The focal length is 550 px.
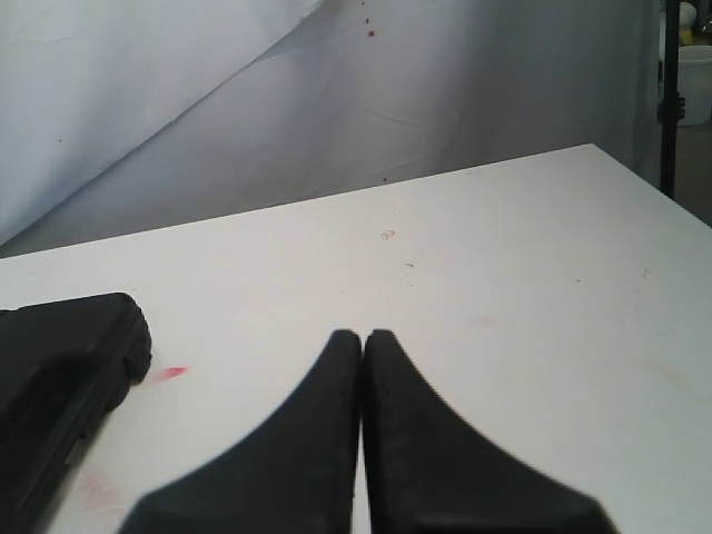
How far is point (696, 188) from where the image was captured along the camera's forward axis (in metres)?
2.159

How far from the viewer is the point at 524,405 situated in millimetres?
358

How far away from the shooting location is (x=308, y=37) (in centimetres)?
85.2

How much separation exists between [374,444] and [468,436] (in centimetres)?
1.8

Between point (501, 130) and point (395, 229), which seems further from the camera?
point (501, 130)

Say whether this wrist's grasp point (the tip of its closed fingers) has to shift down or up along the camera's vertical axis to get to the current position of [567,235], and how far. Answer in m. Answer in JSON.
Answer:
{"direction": "up", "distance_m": 0.043}

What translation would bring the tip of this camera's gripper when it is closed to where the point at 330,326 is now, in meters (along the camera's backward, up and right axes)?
(-0.347, -0.036, -0.022)

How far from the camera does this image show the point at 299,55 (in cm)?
86.3

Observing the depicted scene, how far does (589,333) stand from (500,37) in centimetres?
61.0

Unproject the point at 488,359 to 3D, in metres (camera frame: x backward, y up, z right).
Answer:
(-0.399, -0.084, 0.097)

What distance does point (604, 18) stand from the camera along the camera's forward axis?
0.866 metres

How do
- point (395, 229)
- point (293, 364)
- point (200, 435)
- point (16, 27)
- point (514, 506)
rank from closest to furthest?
point (514, 506)
point (200, 435)
point (293, 364)
point (395, 229)
point (16, 27)

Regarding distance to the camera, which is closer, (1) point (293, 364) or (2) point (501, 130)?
(1) point (293, 364)

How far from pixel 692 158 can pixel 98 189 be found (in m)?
2.393

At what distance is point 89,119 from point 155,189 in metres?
0.148

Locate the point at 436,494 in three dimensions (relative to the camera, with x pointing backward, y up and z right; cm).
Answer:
(-5.7, -2.6, 0.8)

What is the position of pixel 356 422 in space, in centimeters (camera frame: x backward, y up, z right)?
(-9.3, -3.0, 0.0)

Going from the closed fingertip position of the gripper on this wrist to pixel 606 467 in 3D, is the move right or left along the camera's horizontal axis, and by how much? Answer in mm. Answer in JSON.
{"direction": "right", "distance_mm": 140}

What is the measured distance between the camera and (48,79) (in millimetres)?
850

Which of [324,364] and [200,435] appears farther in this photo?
[200,435]

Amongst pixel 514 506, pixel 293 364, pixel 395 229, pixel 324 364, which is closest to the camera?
pixel 514 506

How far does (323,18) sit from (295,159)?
23.0 centimetres

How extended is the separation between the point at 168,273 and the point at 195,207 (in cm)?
39.2

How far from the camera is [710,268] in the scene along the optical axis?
1.461ft

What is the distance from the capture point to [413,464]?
6.5 cm

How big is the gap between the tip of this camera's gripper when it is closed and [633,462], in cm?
26.1

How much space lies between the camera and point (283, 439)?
0.236 ft
